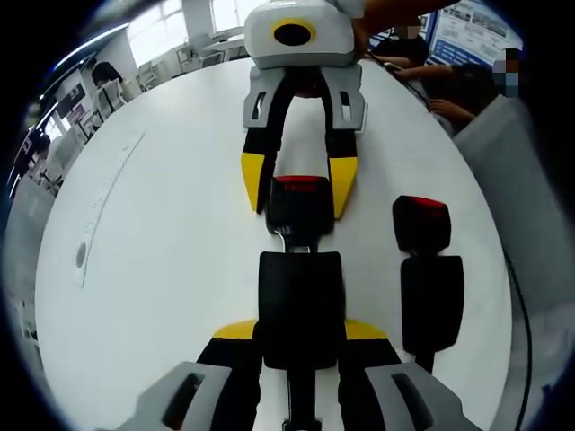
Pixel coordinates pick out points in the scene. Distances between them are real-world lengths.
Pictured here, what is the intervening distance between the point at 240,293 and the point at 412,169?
22.0cm

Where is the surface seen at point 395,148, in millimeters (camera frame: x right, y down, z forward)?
(124, -103, 199)

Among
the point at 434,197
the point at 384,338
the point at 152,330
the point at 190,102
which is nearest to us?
the point at 384,338

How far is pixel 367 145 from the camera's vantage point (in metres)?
0.199

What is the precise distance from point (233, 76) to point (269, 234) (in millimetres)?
434

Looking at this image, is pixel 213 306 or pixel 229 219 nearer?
pixel 213 306

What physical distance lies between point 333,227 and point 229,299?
10.0 centimetres

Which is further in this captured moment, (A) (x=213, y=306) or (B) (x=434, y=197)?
(B) (x=434, y=197)

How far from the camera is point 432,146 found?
0.208m

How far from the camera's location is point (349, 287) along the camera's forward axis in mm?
133

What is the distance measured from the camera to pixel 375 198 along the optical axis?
16.6 cm

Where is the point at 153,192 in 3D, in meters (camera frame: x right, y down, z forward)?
(-0.171, -0.045, 0.176)

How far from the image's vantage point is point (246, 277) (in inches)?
5.41

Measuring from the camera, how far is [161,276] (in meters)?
0.136

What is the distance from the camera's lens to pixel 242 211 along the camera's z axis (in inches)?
6.35

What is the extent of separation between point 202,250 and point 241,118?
195mm

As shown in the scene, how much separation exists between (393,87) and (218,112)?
1.263ft

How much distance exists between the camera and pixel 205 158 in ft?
0.634

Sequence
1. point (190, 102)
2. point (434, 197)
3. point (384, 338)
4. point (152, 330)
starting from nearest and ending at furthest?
point (384, 338) → point (152, 330) → point (434, 197) → point (190, 102)

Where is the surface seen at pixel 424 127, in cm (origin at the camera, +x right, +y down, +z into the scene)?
(21.5, -17.5, 23.2)

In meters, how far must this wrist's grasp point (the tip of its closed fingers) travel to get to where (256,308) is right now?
0.035

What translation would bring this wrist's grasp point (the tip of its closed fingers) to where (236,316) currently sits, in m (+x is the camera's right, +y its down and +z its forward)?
(-0.047, 0.004, 0.009)

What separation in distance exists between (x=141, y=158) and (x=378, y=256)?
1.135 ft

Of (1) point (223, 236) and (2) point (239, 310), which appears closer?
(2) point (239, 310)

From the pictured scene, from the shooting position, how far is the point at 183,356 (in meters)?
0.108

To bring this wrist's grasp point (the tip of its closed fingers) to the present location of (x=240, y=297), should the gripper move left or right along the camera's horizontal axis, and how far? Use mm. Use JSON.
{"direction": "left", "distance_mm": 45}

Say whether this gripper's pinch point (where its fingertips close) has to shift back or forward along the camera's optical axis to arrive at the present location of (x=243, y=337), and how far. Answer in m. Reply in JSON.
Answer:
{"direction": "back", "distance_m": 0.033}
